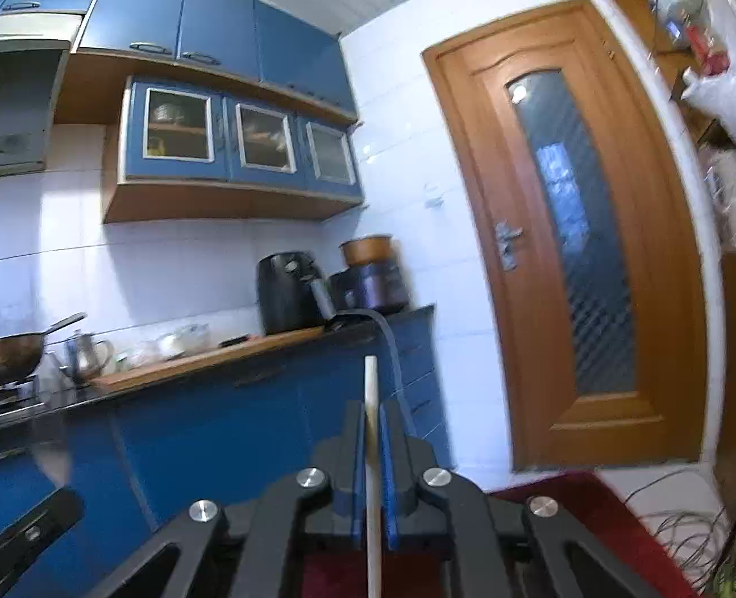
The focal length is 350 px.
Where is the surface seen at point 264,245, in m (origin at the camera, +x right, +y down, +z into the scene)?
(-0.457, -0.239, 1.489)

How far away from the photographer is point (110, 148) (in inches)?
33.22

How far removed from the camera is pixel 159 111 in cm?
84.3

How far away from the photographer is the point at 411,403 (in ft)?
4.198

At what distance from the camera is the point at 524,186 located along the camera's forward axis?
3.891 feet

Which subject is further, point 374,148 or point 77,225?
point 374,148

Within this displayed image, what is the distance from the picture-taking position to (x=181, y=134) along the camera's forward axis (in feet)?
2.976

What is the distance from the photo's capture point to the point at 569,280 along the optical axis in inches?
44.48

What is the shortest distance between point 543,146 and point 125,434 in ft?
5.027

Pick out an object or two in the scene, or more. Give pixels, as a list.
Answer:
- white stick (372, 438)

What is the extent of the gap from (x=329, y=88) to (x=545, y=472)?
195.3 centimetres

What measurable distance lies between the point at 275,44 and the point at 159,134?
724 millimetres

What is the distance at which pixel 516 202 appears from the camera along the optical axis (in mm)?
1214

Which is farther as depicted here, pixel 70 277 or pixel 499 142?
pixel 499 142

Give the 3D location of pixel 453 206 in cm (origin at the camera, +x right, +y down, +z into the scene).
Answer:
(35.0, -38.4, 137.7)

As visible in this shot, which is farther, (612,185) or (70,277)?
(612,185)

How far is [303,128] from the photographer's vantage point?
135.4 centimetres

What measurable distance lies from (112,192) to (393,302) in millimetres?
1093
